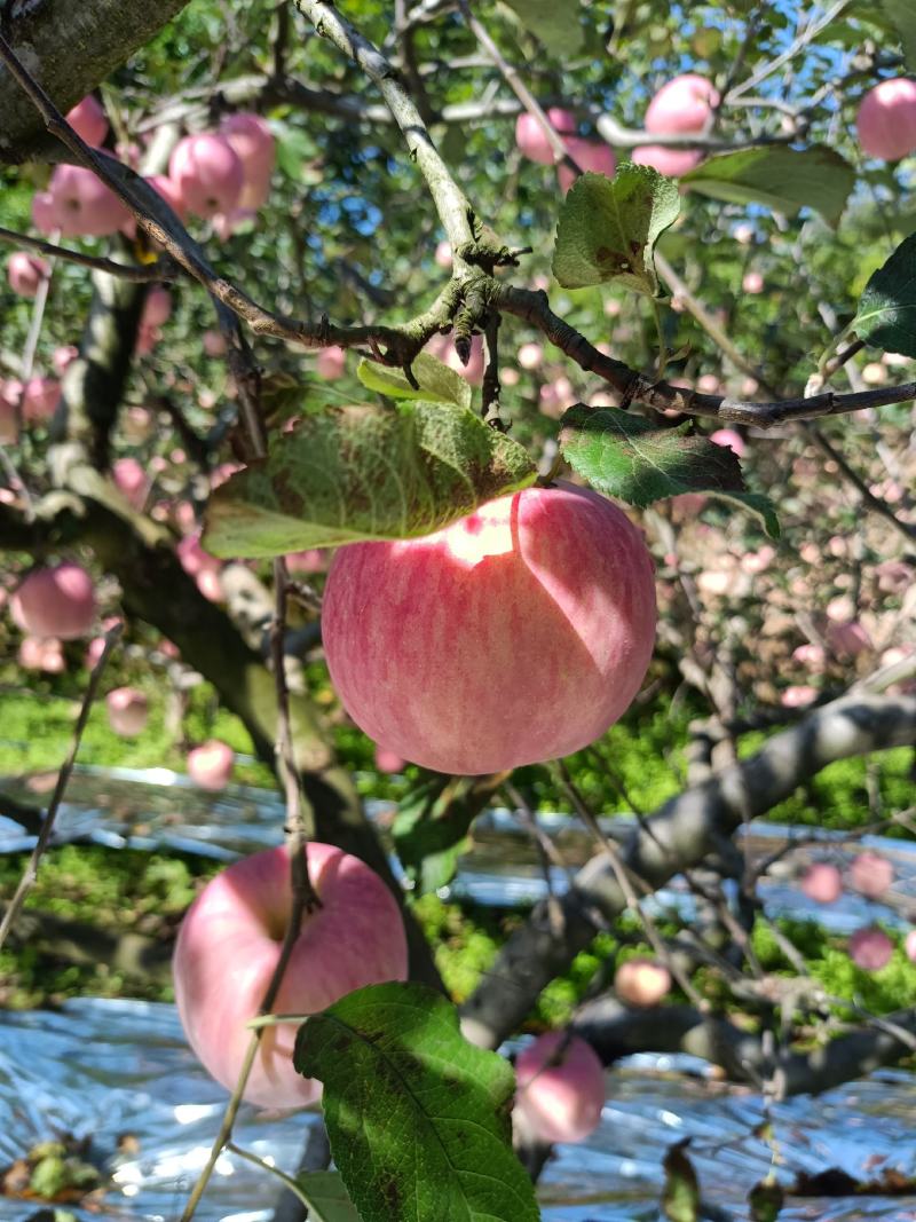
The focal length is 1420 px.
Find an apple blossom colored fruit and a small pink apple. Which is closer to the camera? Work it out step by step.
Apple blossom colored fruit: at (494, 631), depth ≈ 36.0 cm
Small pink apple: at (253, 953), depth ≈ 50.8 cm
Depths: 36.0 < 50.8
Closer to the camera: apple blossom colored fruit
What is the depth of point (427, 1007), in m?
0.41
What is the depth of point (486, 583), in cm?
36.0
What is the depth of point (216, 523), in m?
0.29
